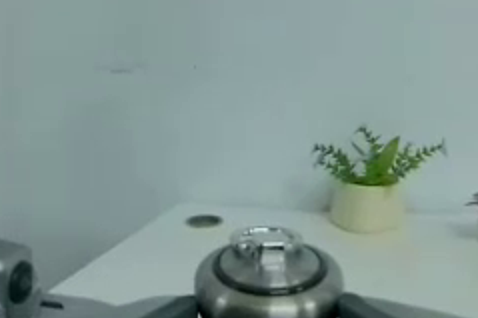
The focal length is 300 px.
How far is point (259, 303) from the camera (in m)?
0.10
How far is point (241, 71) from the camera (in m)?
0.59
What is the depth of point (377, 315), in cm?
8.8
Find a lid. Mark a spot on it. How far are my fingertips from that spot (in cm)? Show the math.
Where the fingertips would meet: at (243, 290), depth ≈ 10.7 cm
Lid: at (265, 261), depth ≈ 10.7 cm
Ahead = object depth - fingertip depth = 10.7 - 10.7 = 0.0 cm
Right of the fingertips ≈ 0.8 cm
Down from the fingertips ≈ -1.2 cm
Total distance = √(ahead² + right² + down²) = √(0.0² + 0.8² + (-1.2)²) = 1.4 cm
